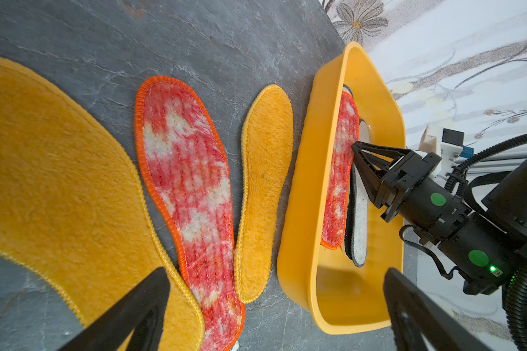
What planar move lines the claw up with the red insole @ (182, 161), no forward motion in cm? Digits only. Count left and down as positive.
[+8.4, -0.5]
Estimate how much forward motion is left before the fingertips draw level with the yellow insole @ (61, 217). Answer in cm. Digits only.
3.9
sideways offset the yellow insole @ (61, 217) vs gripper
Answer in cm. Digits only. Use signs: + is left.
+13.4
Determine if the end effector, advanced 6 centimetres along its pointing direction, would still be short of the red insole @ (182, 161). Yes or no?
yes
